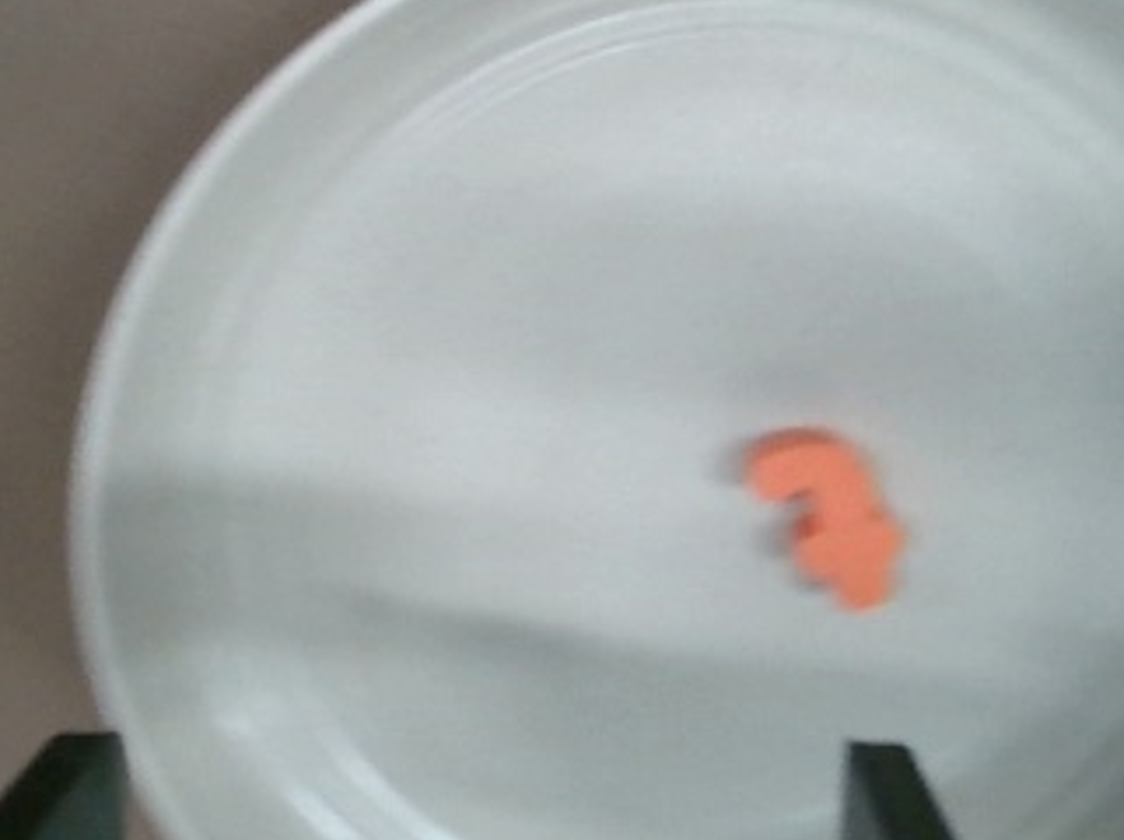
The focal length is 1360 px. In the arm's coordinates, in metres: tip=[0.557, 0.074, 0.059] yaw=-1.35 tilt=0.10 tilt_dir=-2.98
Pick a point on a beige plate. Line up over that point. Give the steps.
Beige plate: at (435, 327)
Going straight down, the gripper lands at: (515, 583)
Offset right in the image ≈ -0.011 m
Offset up in the image ≈ 0.043 m
Image right, in the arm's axes = (cos(yaw), sin(yaw)) = (cos(-1.35), sin(-1.35)) = (0.219, -0.976)
Image up, in the arm's axes = (-sin(yaw), cos(yaw)) = (0.976, 0.219)
Move = offset right · image right + offset up · image up = -0.011 · (0.219, -0.976) + 0.043 · (0.976, 0.219) = (0.040, 0.020) m
New position = tip + move = (0.557, 0.074) + (0.040, 0.020) = (0.597, 0.094) m
Length of the move = √(0.040² + 0.020²) = 0.045 m
Lined up before moving (within 0.02 m)? 0.045 ≥ 0.02, so no
